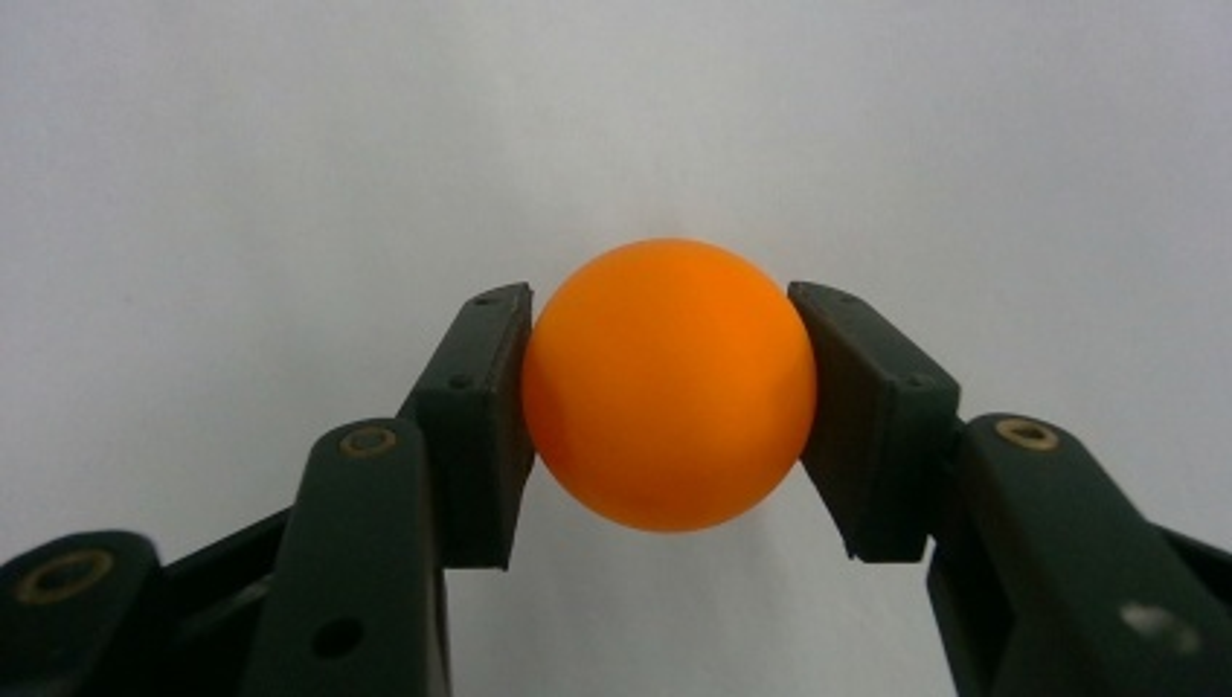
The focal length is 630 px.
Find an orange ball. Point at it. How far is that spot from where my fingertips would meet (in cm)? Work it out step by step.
Where the fingertips would meet: pixel (664, 384), depth ≈ 11.2 cm
Orange ball: pixel (669, 378), depth ≈ 8.4 cm
Ahead = object depth - fingertip depth = 8.4 - 11.2 = -2.8 cm
Right of the fingertips ≈ -0.2 cm
Down from the fingertips ≈ -0.2 cm
Straight-line distance = √(ahead² + right² + down²) = √((-2.8)² + (-0.2)² + (-0.2)²) = 2.8 cm
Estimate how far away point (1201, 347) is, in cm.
14.6
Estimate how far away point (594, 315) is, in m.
0.089
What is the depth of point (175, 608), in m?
0.061
